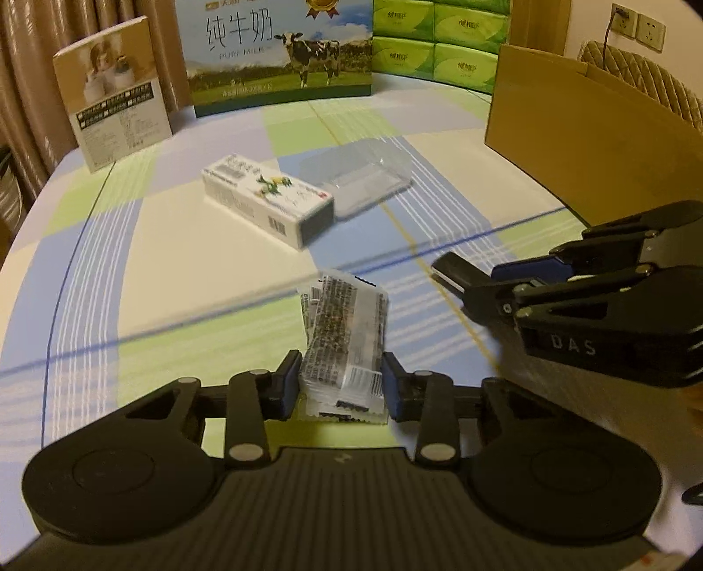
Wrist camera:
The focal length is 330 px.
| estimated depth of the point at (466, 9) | 38 centimetres. |
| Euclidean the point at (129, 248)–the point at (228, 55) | 31 centimetres. |
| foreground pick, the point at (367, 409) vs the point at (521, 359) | The point at (367, 409). |
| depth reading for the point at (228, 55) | 36 centimetres. |
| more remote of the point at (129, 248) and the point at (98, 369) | The point at (129, 248). |
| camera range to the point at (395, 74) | 54 centimetres. |
